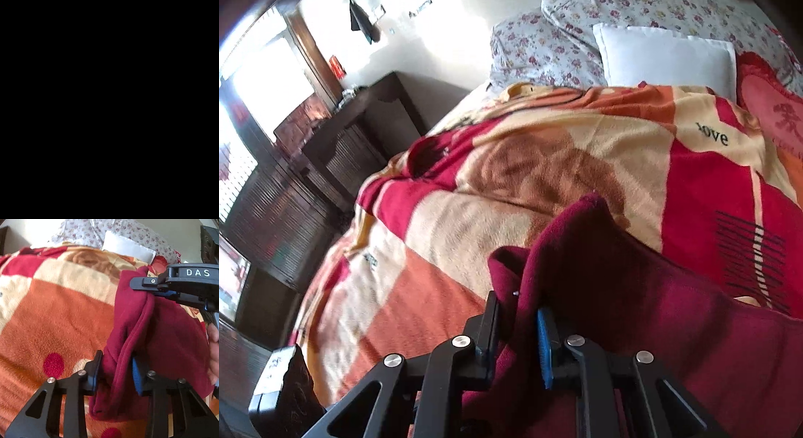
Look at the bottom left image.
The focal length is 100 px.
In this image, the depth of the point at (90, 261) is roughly 23.4 cm.
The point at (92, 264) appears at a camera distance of 23.6 cm.
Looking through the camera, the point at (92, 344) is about 14.5 cm away.
